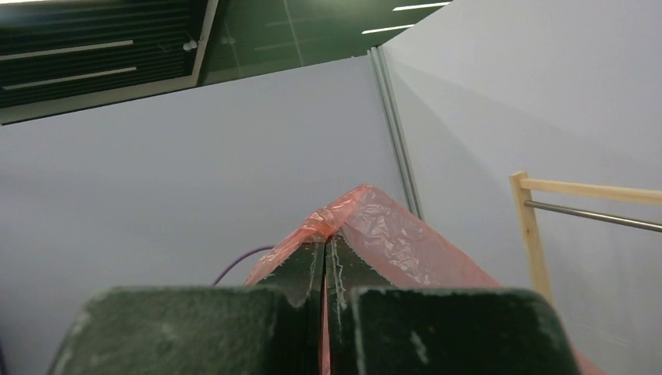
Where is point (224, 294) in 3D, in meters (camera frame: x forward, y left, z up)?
(0.033, 0.010, -0.010)

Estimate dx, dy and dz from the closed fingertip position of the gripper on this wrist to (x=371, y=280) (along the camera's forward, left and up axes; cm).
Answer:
(-6.9, -1.2, -0.5)

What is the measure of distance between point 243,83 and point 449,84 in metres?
0.489

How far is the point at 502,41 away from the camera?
625 millimetres

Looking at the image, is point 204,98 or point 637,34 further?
point 204,98

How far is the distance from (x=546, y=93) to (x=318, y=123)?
51.4cm

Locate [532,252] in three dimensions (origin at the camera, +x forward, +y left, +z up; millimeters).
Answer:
(507, -306, -97)

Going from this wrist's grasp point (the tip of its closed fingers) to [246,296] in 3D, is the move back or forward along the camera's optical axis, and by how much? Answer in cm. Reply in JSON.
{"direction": "back", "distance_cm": 11.7}

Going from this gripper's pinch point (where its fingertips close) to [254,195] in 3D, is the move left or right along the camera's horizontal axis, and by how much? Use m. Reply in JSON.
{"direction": "left", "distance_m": 0.183}

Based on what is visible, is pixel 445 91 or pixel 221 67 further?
pixel 221 67

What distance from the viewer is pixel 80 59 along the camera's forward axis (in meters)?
3.169

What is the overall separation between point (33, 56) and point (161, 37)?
1.053 m

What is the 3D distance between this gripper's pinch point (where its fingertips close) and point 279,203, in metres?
0.723

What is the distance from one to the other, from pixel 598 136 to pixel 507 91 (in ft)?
0.593

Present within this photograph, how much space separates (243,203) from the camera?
2.706 ft

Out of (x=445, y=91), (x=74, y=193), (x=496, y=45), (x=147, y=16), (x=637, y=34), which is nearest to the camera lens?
(x=637, y=34)

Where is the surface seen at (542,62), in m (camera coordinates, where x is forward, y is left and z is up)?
(0.568, -0.363, 0.214)

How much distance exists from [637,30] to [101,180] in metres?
0.946

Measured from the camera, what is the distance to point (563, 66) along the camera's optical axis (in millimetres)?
542

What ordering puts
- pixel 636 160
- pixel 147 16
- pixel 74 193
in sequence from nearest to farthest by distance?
pixel 636 160, pixel 74 193, pixel 147 16

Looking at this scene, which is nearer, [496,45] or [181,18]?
[496,45]

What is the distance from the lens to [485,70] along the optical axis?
68.2cm

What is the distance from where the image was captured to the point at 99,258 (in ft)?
2.322

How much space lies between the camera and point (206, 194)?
0.792 meters

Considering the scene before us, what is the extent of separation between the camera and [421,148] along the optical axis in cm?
94.6

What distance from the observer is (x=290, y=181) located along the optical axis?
0.871m
